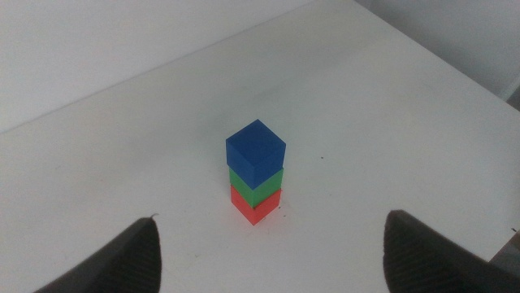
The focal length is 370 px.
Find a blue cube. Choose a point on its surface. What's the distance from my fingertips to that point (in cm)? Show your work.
Where the fingertips would meet: at (272, 242), depth ≈ 11.9 cm
Blue cube: at (255, 147), depth ≈ 42.2 cm
Forward = object depth - fingertip depth = 42.2 - 11.9 = 30.3 cm
Right of the fingertips ≈ -0.9 cm
Down from the fingertips ≈ -3.0 cm
Straight-line distance = √(forward² + right² + down²) = √(30.3² + (-0.9)² + (-3.0)²) = 30.5 cm
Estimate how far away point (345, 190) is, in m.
0.57
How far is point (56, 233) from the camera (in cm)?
50.9
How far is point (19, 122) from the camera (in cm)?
61.5
